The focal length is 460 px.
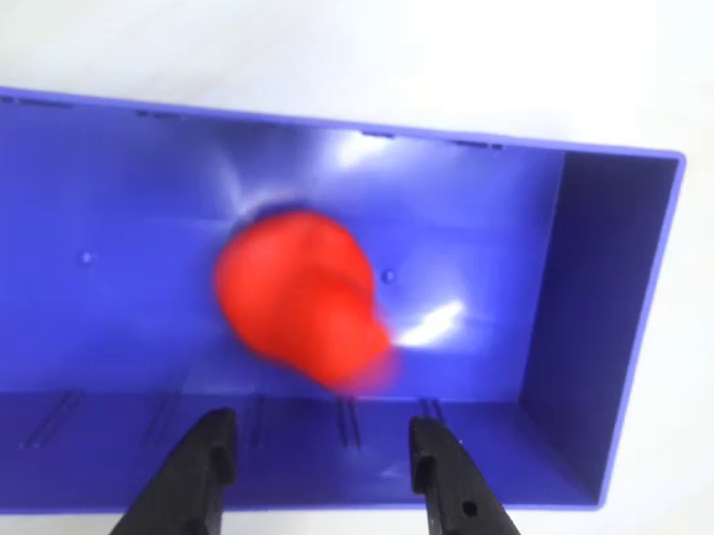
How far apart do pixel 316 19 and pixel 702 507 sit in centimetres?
29.2

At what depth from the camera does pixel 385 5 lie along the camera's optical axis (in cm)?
20.3

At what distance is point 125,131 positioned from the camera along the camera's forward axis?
184 millimetres

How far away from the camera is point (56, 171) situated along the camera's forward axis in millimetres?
180

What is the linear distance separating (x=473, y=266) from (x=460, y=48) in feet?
0.31

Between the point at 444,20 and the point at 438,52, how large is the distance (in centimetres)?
1.3

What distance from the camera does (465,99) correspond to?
209 mm

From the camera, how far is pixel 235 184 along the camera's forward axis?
0.628 feet

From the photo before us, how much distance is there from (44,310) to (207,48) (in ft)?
0.42

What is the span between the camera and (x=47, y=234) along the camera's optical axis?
18.1 cm

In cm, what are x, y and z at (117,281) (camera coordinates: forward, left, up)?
(18.6, 10.0, -0.6)

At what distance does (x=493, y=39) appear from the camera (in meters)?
0.21

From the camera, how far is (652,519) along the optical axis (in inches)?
8.96

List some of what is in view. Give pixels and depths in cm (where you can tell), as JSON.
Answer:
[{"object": "blue box", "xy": [53, 282], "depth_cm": 18.1}, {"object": "red duck", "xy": [299, 296]}]

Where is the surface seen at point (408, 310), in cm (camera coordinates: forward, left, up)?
(20.5, -2.2, -1.9)
